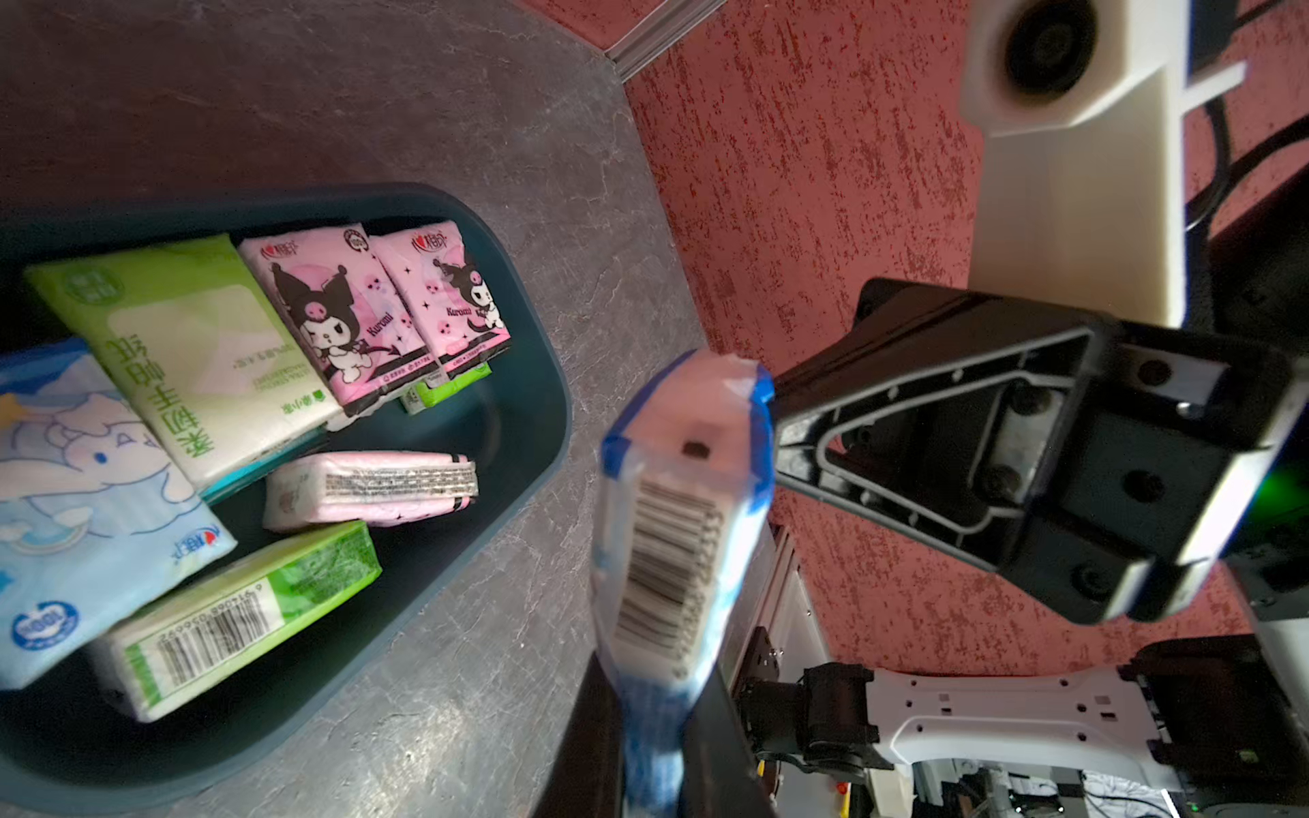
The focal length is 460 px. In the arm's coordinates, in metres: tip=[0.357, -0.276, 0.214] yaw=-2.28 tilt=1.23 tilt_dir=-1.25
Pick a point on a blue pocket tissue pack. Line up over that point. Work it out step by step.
Blue pocket tissue pack: at (111, 529)
Spot straight below the gripper: (329, 663)
Error right in the picture ≈ -0.068 m
Error up in the picture ≈ 0.032 m
Picture right, in the arm's axes = (cos(yaw), sin(yaw)) = (cos(-2.28), sin(-2.28)) = (-0.651, -0.759)
Picture up, in the arm's axes = (-sin(yaw), cos(yaw)) = (0.759, -0.651)
Move = error right × picture right + error up × picture up = -0.068 × (-0.651, -0.759) + 0.032 × (0.759, -0.651) = (0.069, 0.031) m
New position = tip + move = (0.357, -0.276) + (0.069, 0.031) = (0.426, -0.245) m
Distance to move = √(0.069² + 0.031²) = 0.076 m
Lined up before the move (within 0.02 m)? 0.076 ≥ 0.02, so no
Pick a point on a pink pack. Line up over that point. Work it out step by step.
Pink pack: at (320, 274)
Spot straight below the gripper: (329, 663)
Error right in the picture ≈ -0.046 m
Error up in the picture ≈ 0.138 m
Picture right, in the arm's axes = (cos(yaw), sin(yaw)) = (cos(-2.28), sin(-2.28)) = (-0.651, -0.759)
Picture up, in the arm's axes = (-sin(yaw), cos(yaw)) = (0.759, -0.651)
Move = error right × picture right + error up × picture up = -0.046 × (-0.651, -0.759) + 0.138 × (0.759, -0.651) = (0.135, -0.055) m
New position = tip + move = (0.357, -0.276) + (0.135, -0.055) = (0.492, -0.331) m
Distance to move = √(0.135² + (-0.055)²) = 0.146 m
Lined up before the move (within 0.02 m)? 0.146 ≥ 0.02, so no
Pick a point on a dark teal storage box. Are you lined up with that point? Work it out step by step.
Dark teal storage box: at (229, 731)
Spot straight below the gripper: (329, 663)
Error right in the picture ≈ -0.022 m
Error up in the picture ≈ -0.017 m
Picture right, in the arm's axes = (cos(yaw), sin(yaw)) = (cos(-2.28), sin(-2.28)) = (-0.651, -0.759)
Picture up, in the arm's axes = (-sin(yaw), cos(yaw)) = (0.759, -0.651)
Move = error right × picture right + error up × picture up = -0.022 × (-0.651, -0.759) + (-0.017) × (0.759, -0.651) = (0.001, 0.028) m
New position = tip + move = (0.357, -0.276) + (0.001, 0.028) = (0.358, -0.248) m
Distance to move = √(0.001² + 0.028²) = 0.028 m
Lined up (within 0.02 m)? 0.028 ≥ 0.02, so no
